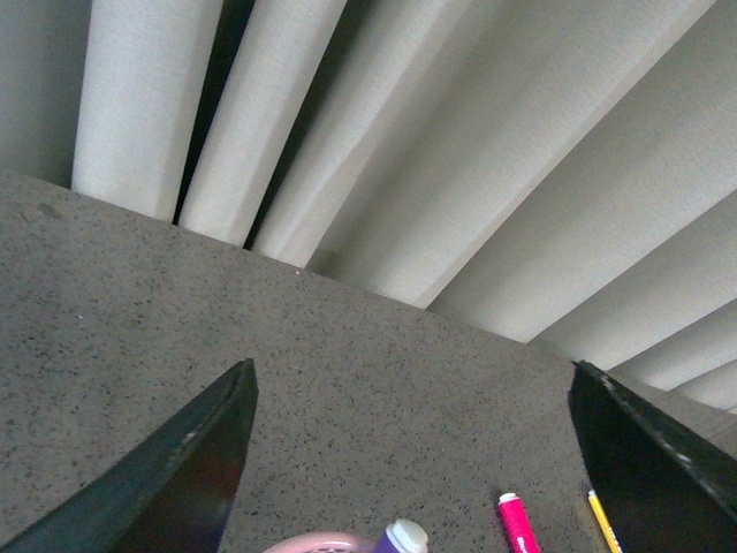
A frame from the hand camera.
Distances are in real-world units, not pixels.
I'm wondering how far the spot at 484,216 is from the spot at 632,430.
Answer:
~0.289 metres
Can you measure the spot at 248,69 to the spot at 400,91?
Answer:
~0.091 metres
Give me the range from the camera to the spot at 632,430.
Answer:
~0.078 metres
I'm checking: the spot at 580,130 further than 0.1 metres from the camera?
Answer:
Yes
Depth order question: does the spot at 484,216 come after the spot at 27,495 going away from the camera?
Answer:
Yes
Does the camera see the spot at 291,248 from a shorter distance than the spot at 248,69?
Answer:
No
